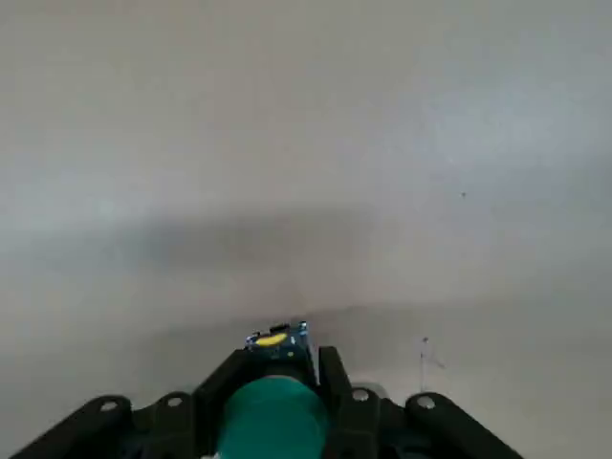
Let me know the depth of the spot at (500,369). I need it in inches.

8.2 in

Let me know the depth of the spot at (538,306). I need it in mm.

205 mm

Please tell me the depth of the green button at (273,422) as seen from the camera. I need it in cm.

11.5 cm

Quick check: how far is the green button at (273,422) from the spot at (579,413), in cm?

19.4 cm

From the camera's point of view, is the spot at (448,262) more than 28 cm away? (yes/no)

no

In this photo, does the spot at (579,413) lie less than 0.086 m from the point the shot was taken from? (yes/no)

no

